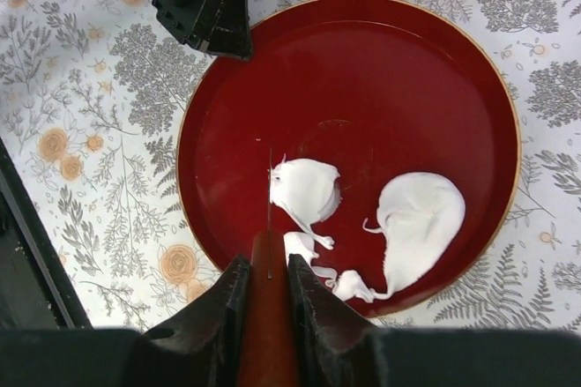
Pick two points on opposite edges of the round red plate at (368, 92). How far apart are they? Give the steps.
Real size ≈ 30.4 cm
Edges: (193, 97), (511, 200)
Apparent size = sqrt((511 - 193)^2 + (200 - 97)^2) = 334 px
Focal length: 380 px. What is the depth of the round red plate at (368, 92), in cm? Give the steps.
Depth = focal length * real size / apparent size = 380 * 30.4 / 334 = 34.6 cm
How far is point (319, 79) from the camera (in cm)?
37.9
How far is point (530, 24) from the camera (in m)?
0.346
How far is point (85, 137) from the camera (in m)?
0.432
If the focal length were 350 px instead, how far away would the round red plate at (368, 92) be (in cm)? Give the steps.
Depth = focal length * real size / apparent size = 350 * 30.4 / 334 = 31.9 cm
